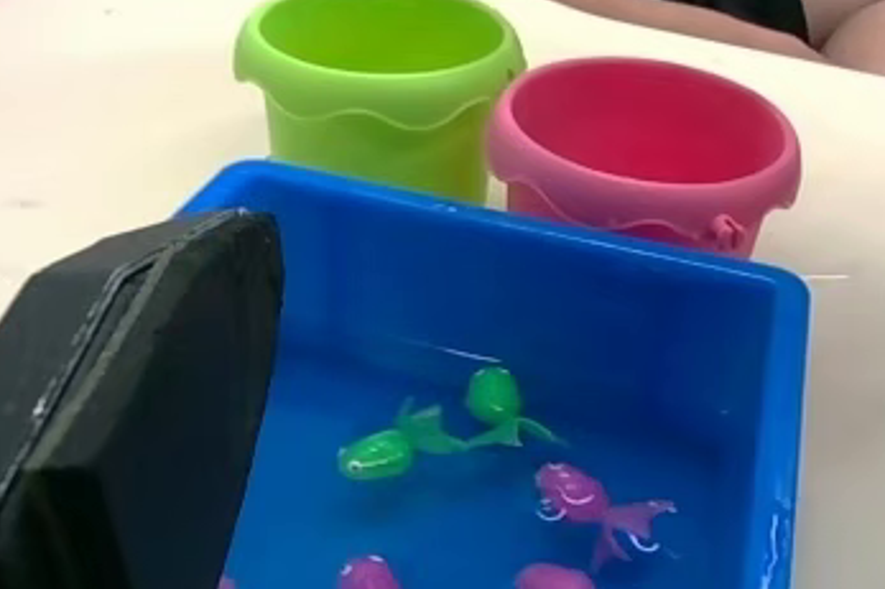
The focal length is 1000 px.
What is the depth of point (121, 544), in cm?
6.1
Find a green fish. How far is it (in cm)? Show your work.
Position in the image: (378, 457)
Endpoints: (340, 462), (439, 423)
Size in pixels = √((439 − 340)² + (462 − 423)²) = 106 px
True size ≈ 3.4 cm
Distance = focal length × true size / size in pixels = 1000 × 3.4 / 106 = 32.1 cm
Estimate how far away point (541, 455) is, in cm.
31.6
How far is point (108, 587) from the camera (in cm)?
6.1
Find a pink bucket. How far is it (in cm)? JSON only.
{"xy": [656, 151], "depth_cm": 40.4}
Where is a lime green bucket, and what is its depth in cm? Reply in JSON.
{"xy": [378, 77], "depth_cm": 36.0}
